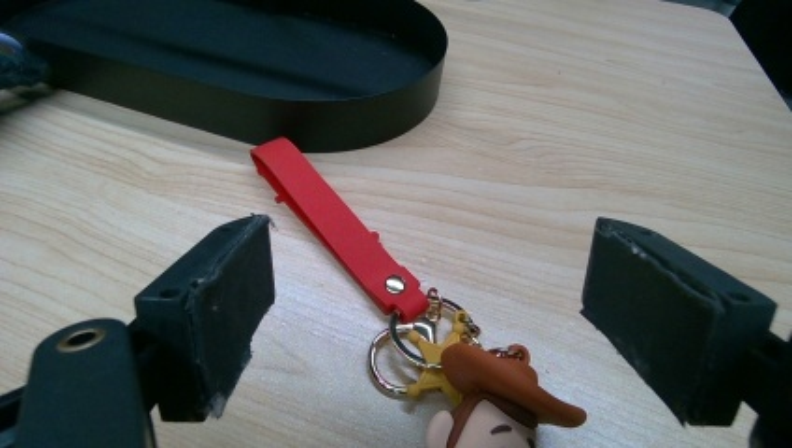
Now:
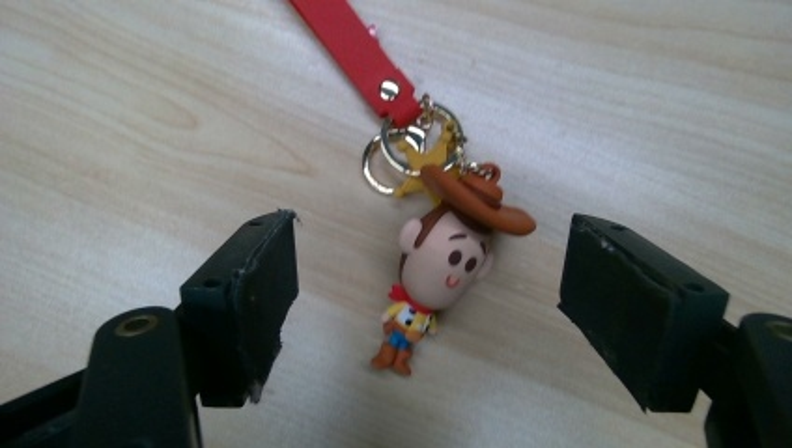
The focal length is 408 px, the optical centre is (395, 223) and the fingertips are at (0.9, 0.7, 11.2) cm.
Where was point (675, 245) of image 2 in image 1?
out of view
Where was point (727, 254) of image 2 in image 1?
out of view
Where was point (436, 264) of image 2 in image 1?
out of view
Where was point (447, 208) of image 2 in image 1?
[480, 395]
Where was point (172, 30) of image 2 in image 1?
[178, 235]
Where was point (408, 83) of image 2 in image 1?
[413, 278]
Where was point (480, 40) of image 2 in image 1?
[473, 247]
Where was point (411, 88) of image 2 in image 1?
[417, 283]
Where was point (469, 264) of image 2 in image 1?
out of view
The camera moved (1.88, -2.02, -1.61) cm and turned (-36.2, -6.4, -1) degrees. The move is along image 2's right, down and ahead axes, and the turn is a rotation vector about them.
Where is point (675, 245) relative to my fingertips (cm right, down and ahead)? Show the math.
Same point in image 1: out of view, so can't triangulate
Depth ≈ 14.8 cm
Right of the camera = (x - centre x) * depth / focal length = (675 - 395) * 14.8 / 408 = 10.2 cm
Down from the camera = (y - centre y) * depth / focal length = (245 - 223) * 14.8 / 408 = 0.8 cm
From the fingertips = (right, down, depth) - fingertips = (10.2, 0.8, 14.8) - (0.9, 0.7, 11.2) = (9.3, 0.1, 3.6) cm
If I closed now, would that point be between the fingertips? no
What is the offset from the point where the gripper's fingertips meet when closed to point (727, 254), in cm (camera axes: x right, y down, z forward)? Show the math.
Same point in image 1: out of view, so can't triangulate
Depth ≈ 14.7 cm
Right of the camera = (x - centre x) * depth / focal length = (727 - 395) * 14.7 / 408 = 12.0 cm
Down from the camera = (y - centre y) * depth / focal length = (254 - 223) * 14.7 / 408 = 1.1 cm
From the fingertips = (right, down, depth) - fingertips = (12.0, 1.1, 14.7) - (0.9, 0.7, 11.2) = (11.1, 0.4, 3.5) cm
If I closed now, would that point be between the fingertips? no
